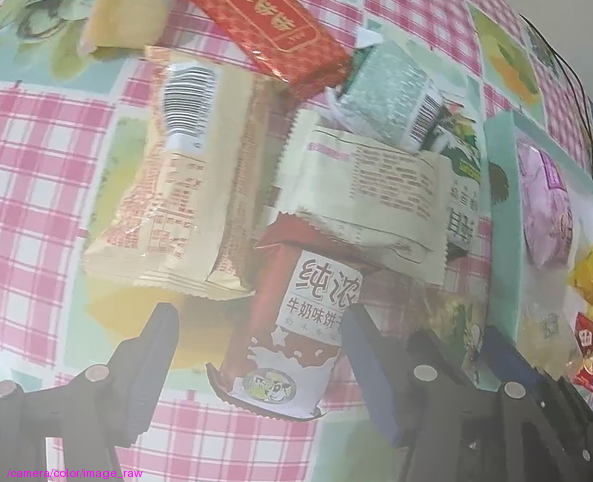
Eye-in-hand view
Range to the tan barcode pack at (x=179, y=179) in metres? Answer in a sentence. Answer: The tan barcode pack at (x=179, y=179) is at a depth of 0.102 m.
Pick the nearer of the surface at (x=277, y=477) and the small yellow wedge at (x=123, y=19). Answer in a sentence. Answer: Between the small yellow wedge at (x=123, y=19) and the surface at (x=277, y=477), the nearer to the camera turns out to be the small yellow wedge at (x=123, y=19).
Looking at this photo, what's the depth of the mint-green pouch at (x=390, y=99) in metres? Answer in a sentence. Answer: The mint-green pouch at (x=390, y=99) appears at a camera distance of 0.151 m.
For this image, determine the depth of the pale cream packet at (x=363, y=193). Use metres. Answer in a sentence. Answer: The camera sees the pale cream packet at (x=363, y=193) at a depth of 0.139 m.
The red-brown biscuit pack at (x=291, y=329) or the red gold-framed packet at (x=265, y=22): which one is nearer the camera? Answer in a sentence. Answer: Looking at the red-brown biscuit pack at (x=291, y=329) and the red gold-framed packet at (x=265, y=22), the camera sits closer to the red-brown biscuit pack.
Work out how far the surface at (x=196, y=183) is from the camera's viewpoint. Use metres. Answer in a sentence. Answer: The camera is separated from the surface at (x=196, y=183) by 0.104 m.
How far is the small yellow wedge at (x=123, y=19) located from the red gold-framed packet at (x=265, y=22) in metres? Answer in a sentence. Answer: The segment joining the small yellow wedge at (x=123, y=19) and the red gold-framed packet at (x=265, y=22) has a length of 0.075 m.
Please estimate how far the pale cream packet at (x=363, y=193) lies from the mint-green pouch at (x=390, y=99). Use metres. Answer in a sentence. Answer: The Euclidean distance from the pale cream packet at (x=363, y=193) to the mint-green pouch at (x=390, y=99) measures 0.055 m.
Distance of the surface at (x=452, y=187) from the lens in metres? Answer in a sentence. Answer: The surface at (x=452, y=187) appears at a camera distance of 0.158 m.
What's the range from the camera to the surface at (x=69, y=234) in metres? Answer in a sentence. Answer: The surface at (x=69, y=234) appears at a camera distance of 0.114 m.
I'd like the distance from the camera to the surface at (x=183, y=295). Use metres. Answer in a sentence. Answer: From the look of it, the surface at (x=183, y=295) is 0.130 m from the camera.
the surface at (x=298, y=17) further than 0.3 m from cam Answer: No
